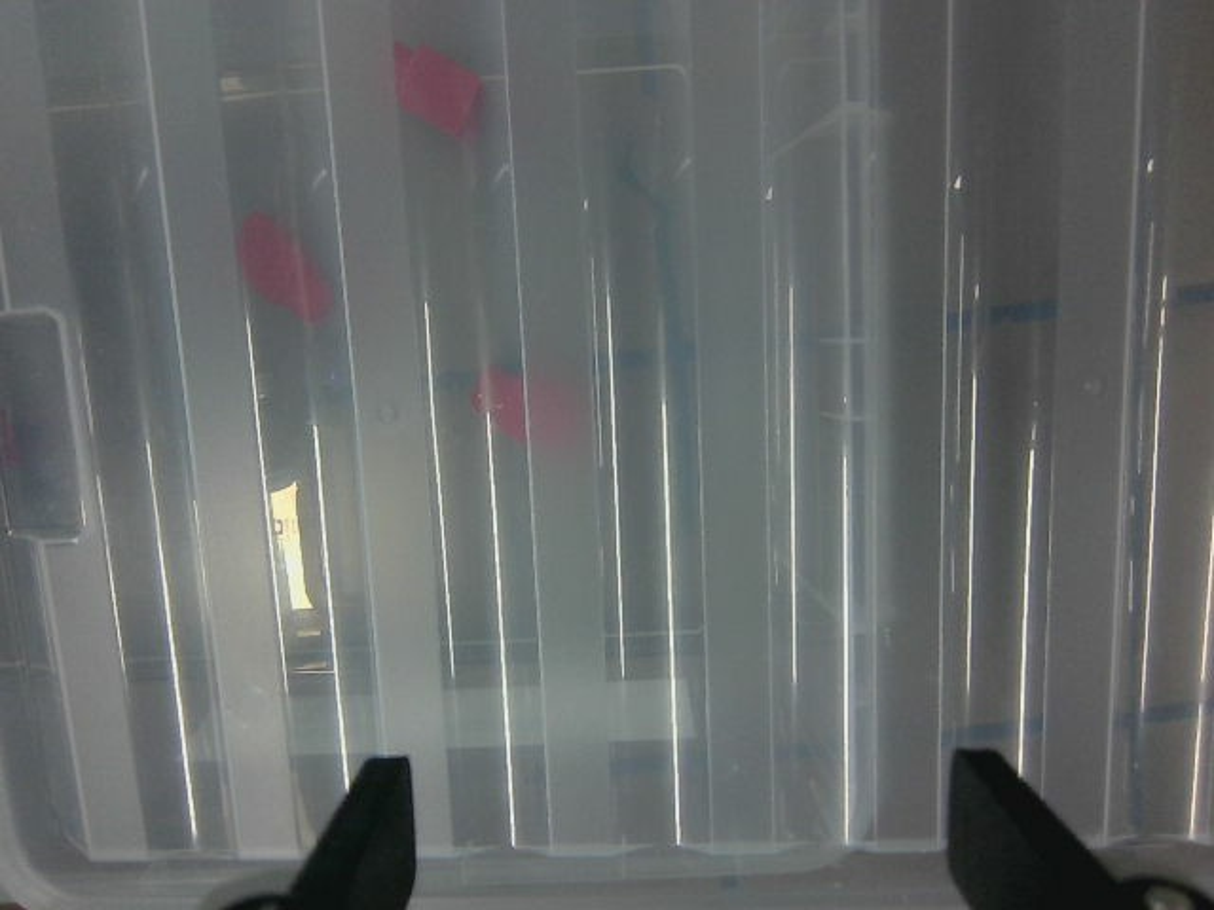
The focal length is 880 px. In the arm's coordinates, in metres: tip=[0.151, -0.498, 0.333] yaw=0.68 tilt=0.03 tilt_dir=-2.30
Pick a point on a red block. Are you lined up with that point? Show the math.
Red block: at (437, 90)
Where the gripper would land: (658, 568)
Gap right in the picture ~ -0.074 m
Gap up in the picture ~ 0.171 m
Picture right, in the arm's axes = (cos(yaw), sin(yaw)) = (cos(0.68), sin(0.68)) = (0.778, 0.629)
Picture up, in the arm's axes = (-sin(yaw), cos(yaw)) = (-0.629, 0.778)
Move = gap right * picture right + gap up * picture up = -0.074 * (0.778, 0.629) + 0.171 * (-0.629, 0.778) = (-0.165, 0.086) m
Goal = tip + move = (0.151, -0.498) + (-0.165, 0.086) = (-0.014, -0.412) m
Distance to move = sqrt((-0.165)**2 + 0.086**2) = 0.186 m
Lined up (within 0.02 m)? 0.186 >= 0.02, so no
